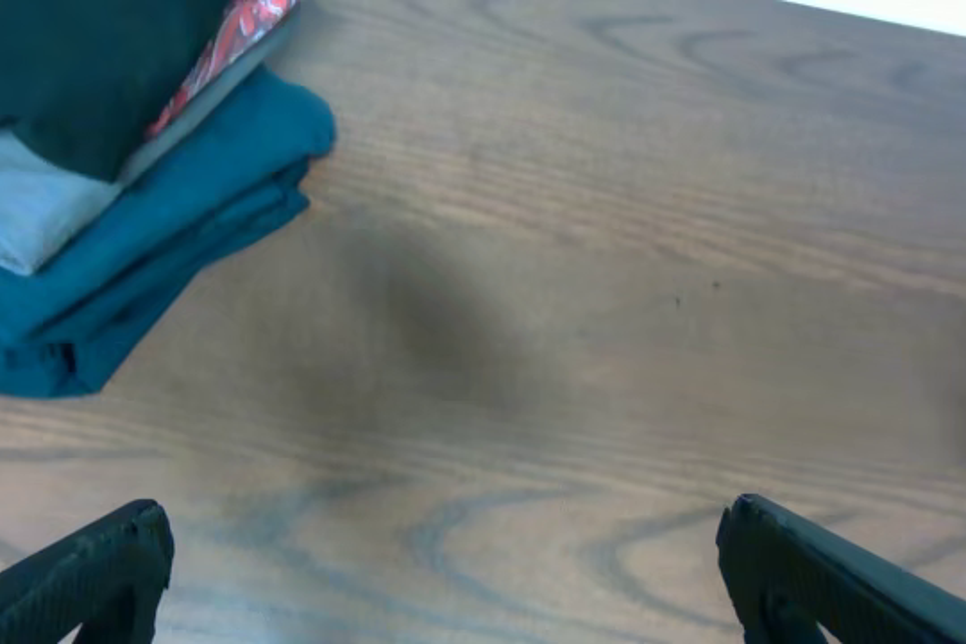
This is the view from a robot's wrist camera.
1. what's the forward distance to the dark fabric @ (56, 70) from the fingertips along the approach axis
Round it.
0.20 metres or so.
2. Sideways move to line up with the dark fabric @ (56, 70), please. Round it.
Best guess: 0.17 metres to the left.
